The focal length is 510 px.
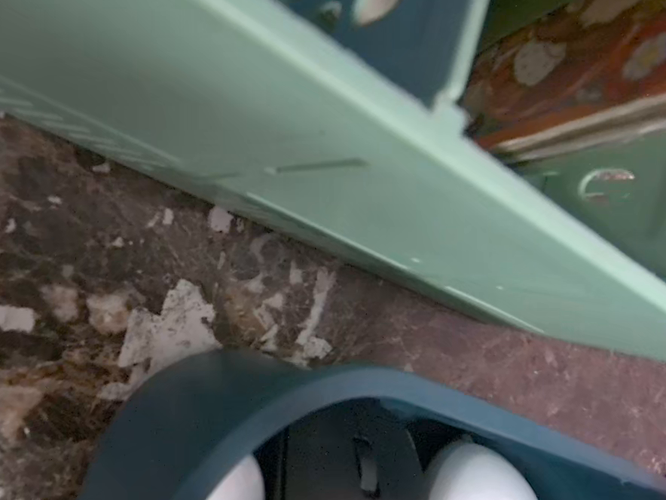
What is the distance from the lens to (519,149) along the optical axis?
13.2 centimetres

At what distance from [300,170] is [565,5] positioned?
2.78 inches

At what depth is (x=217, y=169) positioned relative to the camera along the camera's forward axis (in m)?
0.110

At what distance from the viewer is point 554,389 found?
28.1 centimetres

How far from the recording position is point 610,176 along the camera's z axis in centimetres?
13.9

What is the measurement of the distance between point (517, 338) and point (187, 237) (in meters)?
0.170

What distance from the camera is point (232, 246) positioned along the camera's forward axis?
6.12 inches

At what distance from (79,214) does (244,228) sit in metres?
0.051

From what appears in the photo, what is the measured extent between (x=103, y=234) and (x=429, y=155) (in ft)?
0.299

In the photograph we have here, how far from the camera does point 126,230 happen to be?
0.132m

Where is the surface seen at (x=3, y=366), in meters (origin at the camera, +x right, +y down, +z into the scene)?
(-0.084, 0.027, 0.112)

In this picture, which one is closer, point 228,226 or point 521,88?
point 521,88

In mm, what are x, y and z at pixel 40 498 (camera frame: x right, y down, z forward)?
(-80, 64, 119)

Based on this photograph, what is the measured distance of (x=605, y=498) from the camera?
22.1 centimetres

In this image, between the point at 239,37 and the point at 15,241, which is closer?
the point at 239,37

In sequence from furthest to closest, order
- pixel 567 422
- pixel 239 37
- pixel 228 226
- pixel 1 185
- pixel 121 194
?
1. pixel 567 422
2. pixel 228 226
3. pixel 121 194
4. pixel 1 185
5. pixel 239 37

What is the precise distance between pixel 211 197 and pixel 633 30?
0.305 ft

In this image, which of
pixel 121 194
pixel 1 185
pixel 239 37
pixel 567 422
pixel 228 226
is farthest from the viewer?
pixel 567 422

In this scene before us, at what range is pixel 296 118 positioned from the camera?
0.242 ft

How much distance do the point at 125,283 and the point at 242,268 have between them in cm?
3.8

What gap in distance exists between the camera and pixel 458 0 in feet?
0.259

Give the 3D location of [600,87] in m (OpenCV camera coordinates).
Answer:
(0.048, -0.028, 0.117)

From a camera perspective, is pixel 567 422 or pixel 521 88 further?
pixel 567 422
